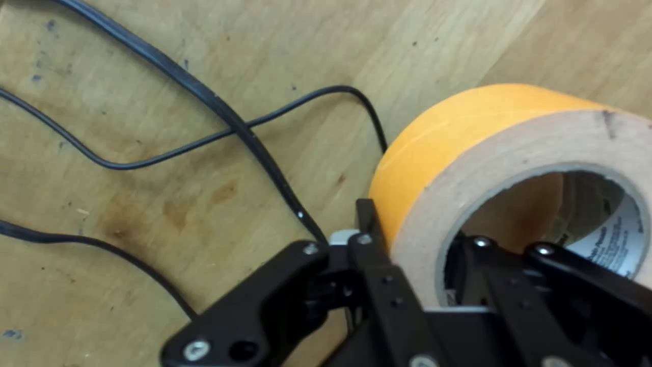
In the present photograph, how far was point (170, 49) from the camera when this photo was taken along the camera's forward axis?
6.20 inches

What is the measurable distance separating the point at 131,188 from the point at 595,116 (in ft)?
0.63

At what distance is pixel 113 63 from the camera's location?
15.7 cm

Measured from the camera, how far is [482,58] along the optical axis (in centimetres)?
17.4

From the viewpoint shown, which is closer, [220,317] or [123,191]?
[220,317]

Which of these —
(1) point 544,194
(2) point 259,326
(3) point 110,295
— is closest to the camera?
(2) point 259,326

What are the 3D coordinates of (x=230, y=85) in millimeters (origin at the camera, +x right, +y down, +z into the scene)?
(-44, -44, 167)

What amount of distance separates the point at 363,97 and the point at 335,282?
0.09 meters

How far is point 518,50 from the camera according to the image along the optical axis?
17.5cm

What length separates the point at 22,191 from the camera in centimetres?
17.6

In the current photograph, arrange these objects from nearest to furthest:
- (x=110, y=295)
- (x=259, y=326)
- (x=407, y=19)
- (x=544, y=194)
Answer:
1. (x=259, y=326)
2. (x=407, y=19)
3. (x=544, y=194)
4. (x=110, y=295)

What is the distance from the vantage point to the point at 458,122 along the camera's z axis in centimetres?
13.5

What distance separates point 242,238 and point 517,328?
15.0 centimetres

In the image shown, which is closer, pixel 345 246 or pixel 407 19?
pixel 345 246

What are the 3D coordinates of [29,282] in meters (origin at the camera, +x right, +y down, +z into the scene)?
(-0.159, 0.052, 0.198)

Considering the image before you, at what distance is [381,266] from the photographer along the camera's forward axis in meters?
0.11

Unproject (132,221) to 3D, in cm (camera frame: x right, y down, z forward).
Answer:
(-10.0, 1.9, 19.0)

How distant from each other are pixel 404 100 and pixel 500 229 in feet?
0.27

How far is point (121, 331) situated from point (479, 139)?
22.2cm

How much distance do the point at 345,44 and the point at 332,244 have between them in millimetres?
89

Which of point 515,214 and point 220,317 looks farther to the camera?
point 515,214

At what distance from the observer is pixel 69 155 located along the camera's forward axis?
171 millimetres

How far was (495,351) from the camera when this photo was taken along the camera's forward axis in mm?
83
